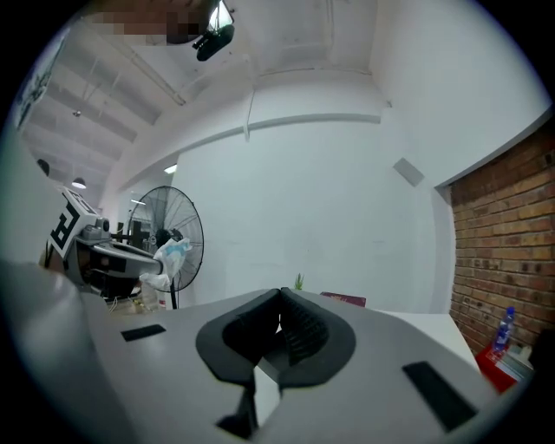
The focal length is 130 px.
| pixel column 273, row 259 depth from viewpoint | 99 cm. |
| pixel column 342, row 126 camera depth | 102 cm. |
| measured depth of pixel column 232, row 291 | 103 cm. |
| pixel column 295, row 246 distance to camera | 97 cm. |
